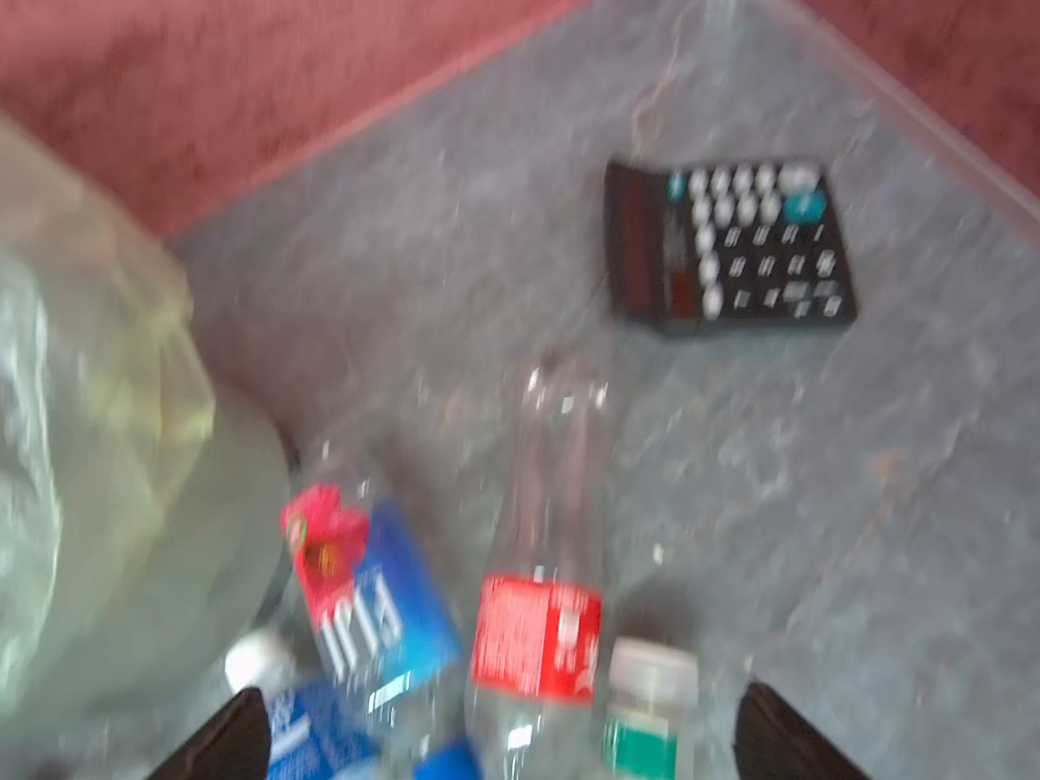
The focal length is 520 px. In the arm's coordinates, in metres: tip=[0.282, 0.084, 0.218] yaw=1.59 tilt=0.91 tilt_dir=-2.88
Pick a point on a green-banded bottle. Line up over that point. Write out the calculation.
Green-banded bottle: pixel (640, 738)
Where the gripper would land: (606, 687)
Gap right in the picture ~ 0.015 m
Gap up in the picture ~ -0.018 m
Picture right, in the arm's axes = (cos(yaw), sin(yaw)) = (cos(1.59), sin(1.59)) = (-0.019, 1.000)
Picture up, in the arm's axes = (-sin(yaw), cos(yaw)) = (-1.000, -0.019)
Move = gap right * picture right + gap up * picture up = 0.015 * (-0.019, 1.000) + (-0.018) * (-1.000, -0.019) = (0.018, 0.015) m
New position = tip + move = (0.282, 0.084) + (0.018, 0.015) = (0.300, 0.099) m
Length of the move = sqrt(0.018**2 + 0.015**2) = 0.023 m
Already lined up (within 0.02 m)? 0.023 >= 0.02, so no
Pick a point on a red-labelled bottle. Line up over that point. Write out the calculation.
Red-labelled bottle: pixel (539, 637)
Where the gripper would land: (606, 687)
Gap right in the picture ~ -0.027 m
Gap up in the picture ~ 0.021 m
Picture right, in the arm's axes = (cos(yaw), sin(yaw)) = (cos(1.59), sin(1.59)) = (-0.019, 1.000)
Picture up, in the arm's axes = (-sin(yaw), cos(yaw)) = (-1.000, -0.019)
Move = gap right * picture right + gap up * picture up = -0.027 * (-0.019, 1.000) + 0.021 * (-1.000, -0.019) = (-0.020, -0.027) m
New position = tip + move = (0.282, 0.084) + (-0.020, -0.027) = (0.262, 0.057) m
Length of the move = sqrt((-0.020)**2 + (-0.027)**2) = 0.034 m
Already lined up (within 0.02 m)? 0.034 >= 0.02, so no
